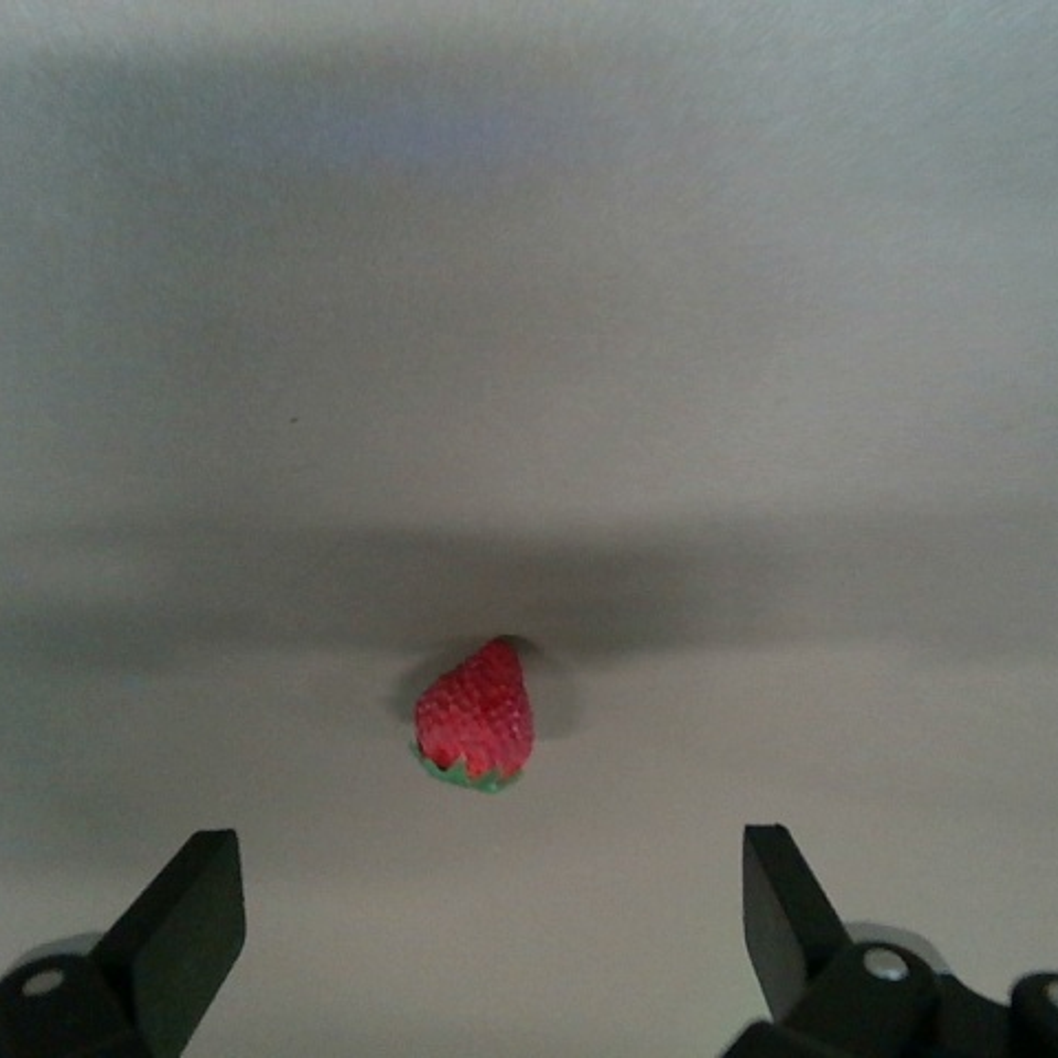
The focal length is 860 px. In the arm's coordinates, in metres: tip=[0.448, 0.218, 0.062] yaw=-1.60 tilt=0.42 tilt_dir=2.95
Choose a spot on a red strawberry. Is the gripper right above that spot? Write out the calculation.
Red strawberry: pixel (472, 715)
Going straight down, the gripper lands at: (524, 625)
Gap right in the image ≈ -0.011 m
Gap up in the image ≈ -0.013 m
Image right, in the arm's axes = (cos(yaw), sin(yaw)) = (cos(-1.60), sin(-1.60)) = (-0.029, -1.000)
Image up, in the arm's axes = (-sin(yaw), cos(yaw)) = (1.000, -0.029)
Move = gap right * image right + gap up * image up = -0.011 * (-0.029, -1.000) + (-0.013) * (1.000, -0.029) = (-0.013, 0.011) m
Goal = tip + move = (0.448, 0.218) + (-0.013, 0.011) = (0.435, 0.229) m
Length of the move = sqrt((-0.013)^2 + 0.011^2) = 0.017 m
Lined up (within 0.02 m)? 0.017 < 0.02, so yes
